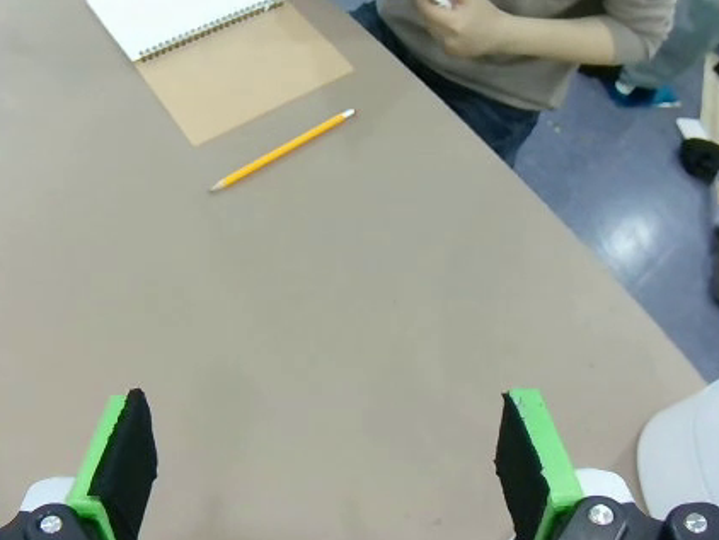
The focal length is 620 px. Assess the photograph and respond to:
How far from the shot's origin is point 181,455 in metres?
0.462

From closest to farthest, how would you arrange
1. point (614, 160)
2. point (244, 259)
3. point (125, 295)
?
point (125, 295), point (244, 259), point (614, 160)

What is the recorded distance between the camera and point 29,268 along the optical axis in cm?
50.6

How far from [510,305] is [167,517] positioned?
35.3 cm

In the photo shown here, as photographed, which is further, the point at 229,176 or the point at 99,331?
the point at 229,176

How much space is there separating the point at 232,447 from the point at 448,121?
16.03 inches

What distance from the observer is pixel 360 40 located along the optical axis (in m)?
0.697

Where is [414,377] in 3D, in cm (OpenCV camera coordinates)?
(4.7, 9.2, 52.5)

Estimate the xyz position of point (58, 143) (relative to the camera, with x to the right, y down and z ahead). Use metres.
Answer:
(-0.304, -0.125, 0.567)

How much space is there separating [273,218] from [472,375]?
0.230 metres

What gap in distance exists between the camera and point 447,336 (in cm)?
54.6

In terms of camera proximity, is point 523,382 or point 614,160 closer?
point 523,382

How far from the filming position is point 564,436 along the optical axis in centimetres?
52.0

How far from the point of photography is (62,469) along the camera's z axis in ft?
1.436

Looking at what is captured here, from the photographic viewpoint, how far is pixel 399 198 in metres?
0.605

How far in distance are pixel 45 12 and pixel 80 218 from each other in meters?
0.312

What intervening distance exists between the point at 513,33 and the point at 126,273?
0.527 meters

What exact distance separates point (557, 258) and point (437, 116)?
202mm

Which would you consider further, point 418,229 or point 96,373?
point 418,229

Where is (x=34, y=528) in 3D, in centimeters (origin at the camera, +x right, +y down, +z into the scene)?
(-5.4, 4.4, 8.8)

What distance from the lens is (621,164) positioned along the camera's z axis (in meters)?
1.916

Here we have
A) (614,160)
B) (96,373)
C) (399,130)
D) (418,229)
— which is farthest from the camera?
(614,160)

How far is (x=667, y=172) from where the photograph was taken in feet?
6.392
